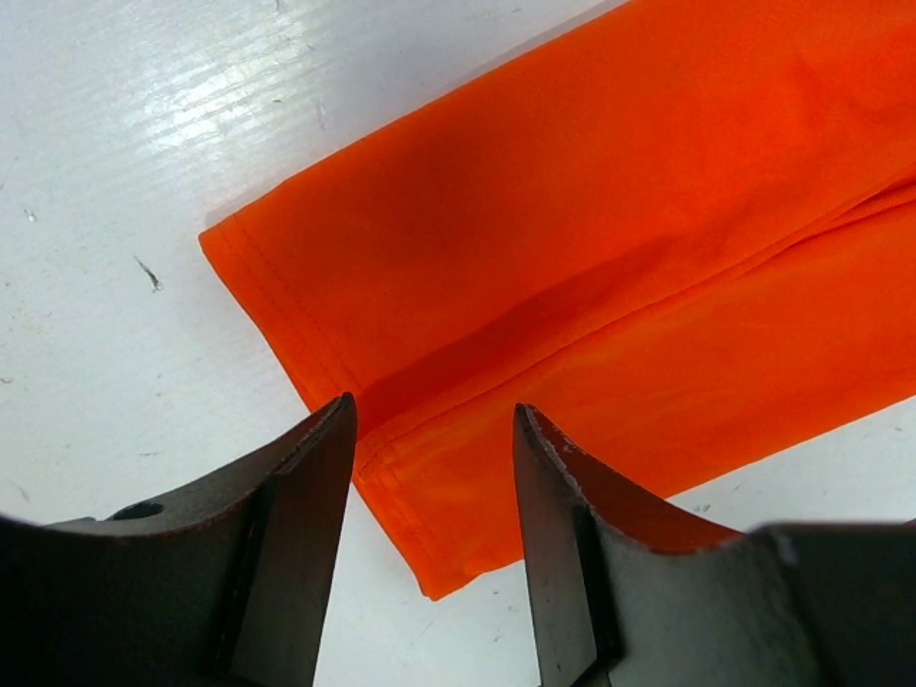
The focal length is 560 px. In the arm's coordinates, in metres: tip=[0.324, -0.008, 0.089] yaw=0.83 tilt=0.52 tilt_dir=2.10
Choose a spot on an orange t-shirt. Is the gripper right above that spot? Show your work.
Orange t-shirt: pixel (644, 235)
Going straight down, the gripper lands at: (410, 321)
Gap right in the picture ~ 0.092 m
Gap up in the picture ~ 0.031 m
Picture right, in the arm's axes = (cos(yaw), sin(yaw)) = (cos(0.83), sin(0.83)) = (0.675, 0.738)
Picture up, in the arm's axes = (-sin(yaw), cos(yaw)) = (-0.738, 0.675)
Move = gap right * picture right + gap up * picture up = 0.092 * (0.675, 0.738) + 0.031 * (-0.738, 0.675) = (0.039, 0.089) m
Goal = tip + move = (0.324, -0.008) + (0.039, 0.089) = (0.363, 0.081) m
Length of the move = sqrt(0.039**2 + 0.089**2) = 0.097 m
Lined up (within 0.02 m)? 0.097 >= 0.02, so no
